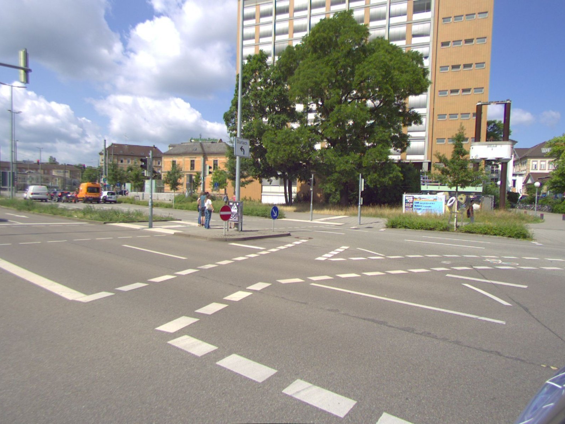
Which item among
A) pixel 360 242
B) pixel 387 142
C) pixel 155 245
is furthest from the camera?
pixel 387 142

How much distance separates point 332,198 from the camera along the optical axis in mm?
45251

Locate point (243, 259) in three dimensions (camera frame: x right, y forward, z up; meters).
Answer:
(-0.94, 8.41, -1.10)

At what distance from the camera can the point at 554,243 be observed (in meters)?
16.4

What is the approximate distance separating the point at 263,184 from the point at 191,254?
44.7 metres

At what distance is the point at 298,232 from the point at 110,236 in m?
8.11

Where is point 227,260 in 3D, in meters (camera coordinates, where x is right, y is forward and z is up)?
(-1.29, 8.20, -1.10)

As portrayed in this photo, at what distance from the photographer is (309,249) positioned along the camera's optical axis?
10831 millimetres

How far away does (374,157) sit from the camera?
3297 centimetres

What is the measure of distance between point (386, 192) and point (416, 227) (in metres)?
17.9

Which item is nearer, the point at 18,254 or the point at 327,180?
the point at 18,254

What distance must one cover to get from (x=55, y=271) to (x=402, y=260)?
8.01 m

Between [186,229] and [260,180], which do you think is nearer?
[186,229]

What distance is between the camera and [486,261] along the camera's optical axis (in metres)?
9.83

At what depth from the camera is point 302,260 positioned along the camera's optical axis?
8702mm

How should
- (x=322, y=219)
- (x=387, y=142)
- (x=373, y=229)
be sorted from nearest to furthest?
(x=373, y=229)
(x=322, y=219)
(x=387, y=142)

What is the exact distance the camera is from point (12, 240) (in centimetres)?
990

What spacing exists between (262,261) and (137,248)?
3.70 metres

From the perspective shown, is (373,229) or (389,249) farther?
(373,229)

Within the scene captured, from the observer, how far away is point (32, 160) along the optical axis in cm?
5618

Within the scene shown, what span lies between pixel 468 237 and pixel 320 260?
475 inches

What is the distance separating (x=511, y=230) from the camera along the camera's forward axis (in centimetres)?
1890

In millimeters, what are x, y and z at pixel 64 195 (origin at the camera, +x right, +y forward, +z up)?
(-27578, 43760, 1951)
